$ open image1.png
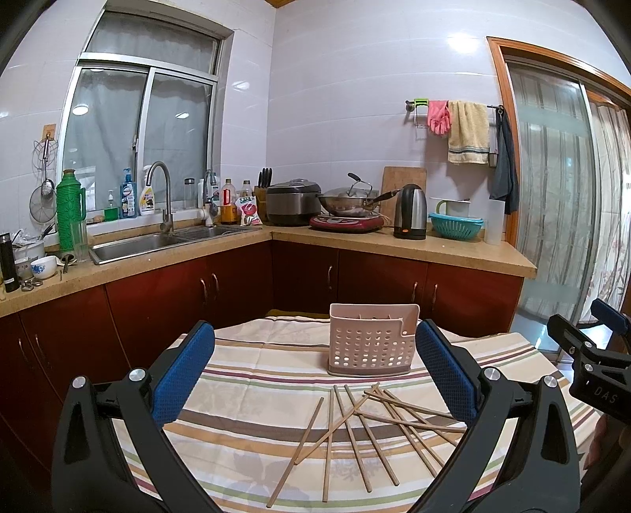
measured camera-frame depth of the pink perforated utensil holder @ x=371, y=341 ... 17 inches.
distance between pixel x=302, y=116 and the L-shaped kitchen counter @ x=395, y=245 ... 50 inches.
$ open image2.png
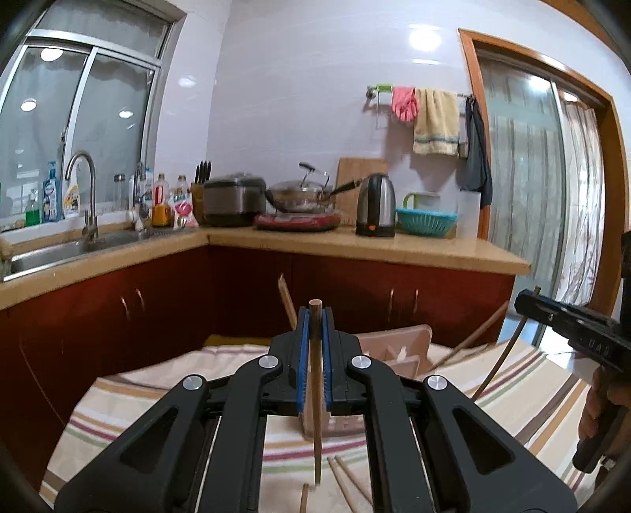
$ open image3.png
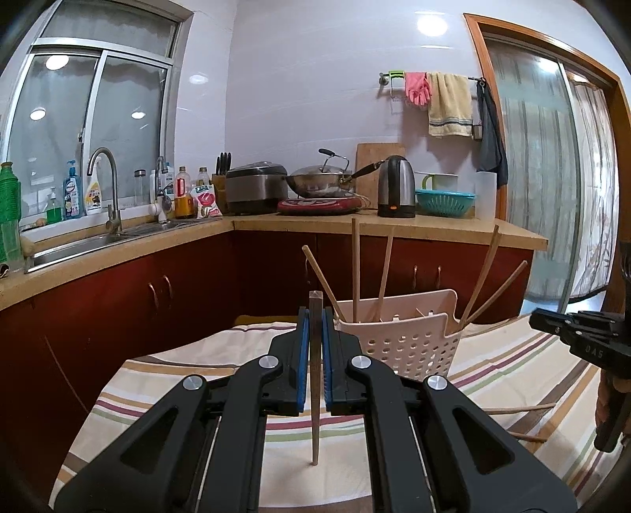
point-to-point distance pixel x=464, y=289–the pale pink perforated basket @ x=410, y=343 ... 20 inches.
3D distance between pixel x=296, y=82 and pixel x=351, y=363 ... 63 inches.
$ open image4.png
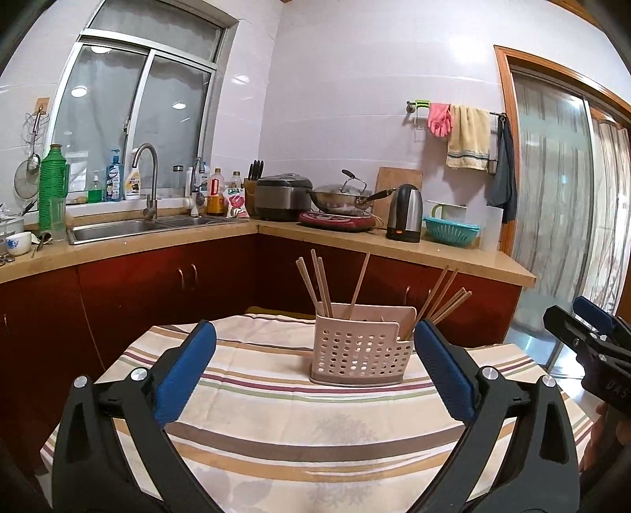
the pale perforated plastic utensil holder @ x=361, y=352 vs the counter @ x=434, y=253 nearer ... The pale perforated plastic utensil holder.
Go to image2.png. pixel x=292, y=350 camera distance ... 3 inches.
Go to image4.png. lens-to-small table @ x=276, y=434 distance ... 11 inches.
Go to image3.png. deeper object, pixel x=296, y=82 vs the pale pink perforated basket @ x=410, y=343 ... Pixel x=296, y=82.
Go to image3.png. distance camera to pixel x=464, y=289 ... 26 inches.
